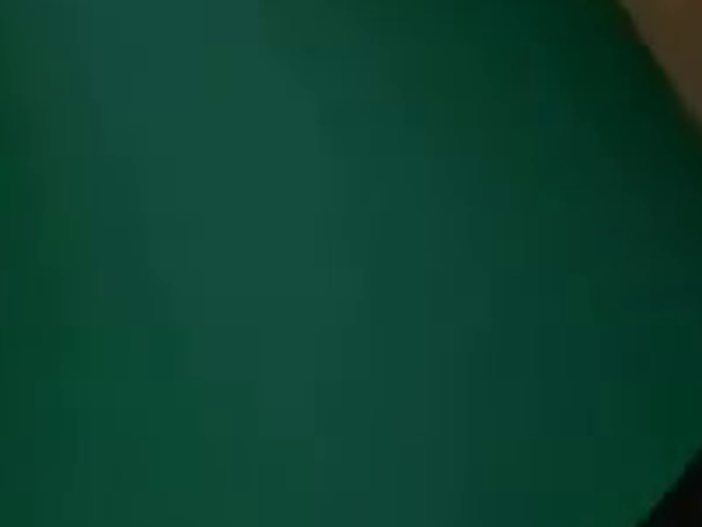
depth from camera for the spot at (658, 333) 24.2 cm
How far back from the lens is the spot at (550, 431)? 24.4 cm
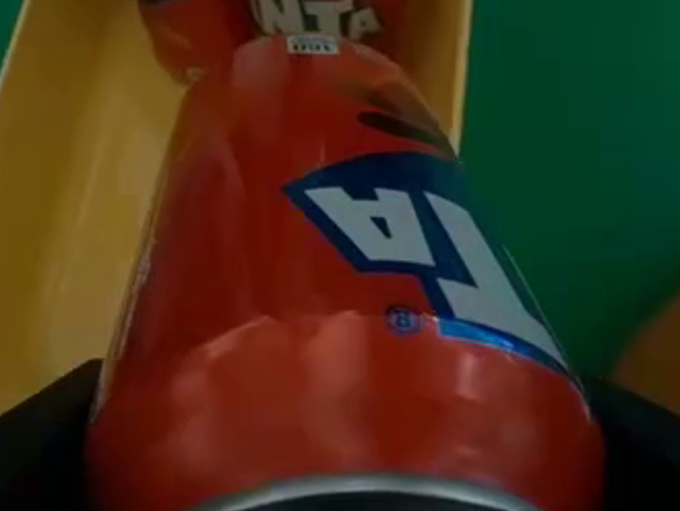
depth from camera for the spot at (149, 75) 36.2 cm
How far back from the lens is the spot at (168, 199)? 10.2 cm
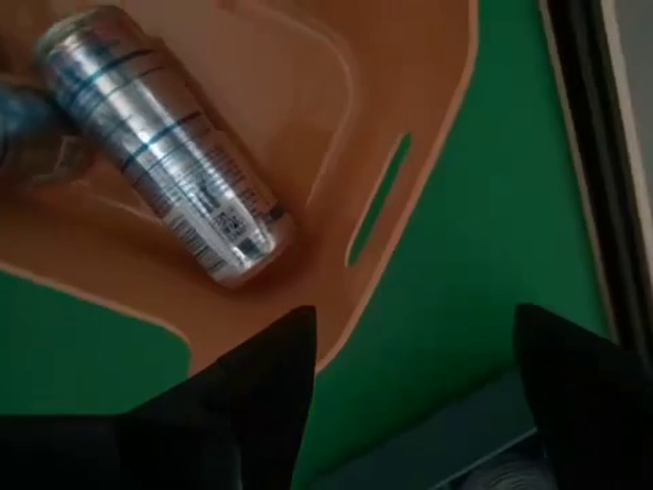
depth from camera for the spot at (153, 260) 24.0 cm
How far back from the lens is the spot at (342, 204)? 25.3 cm
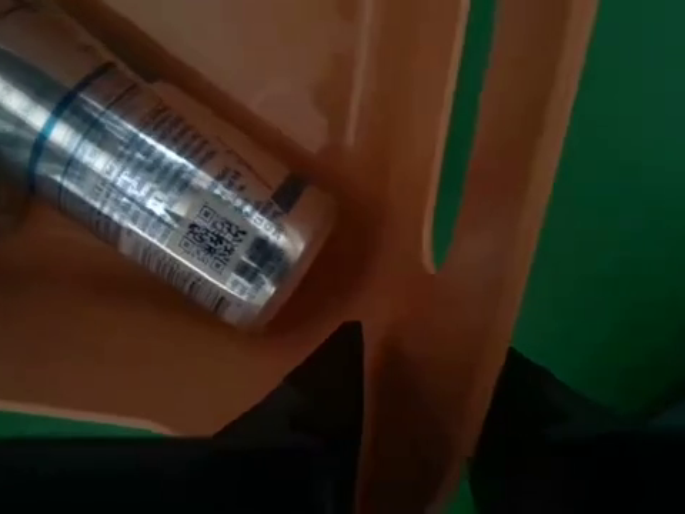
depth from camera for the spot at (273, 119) 16.4 cm
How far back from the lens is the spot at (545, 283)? 18.4 cm
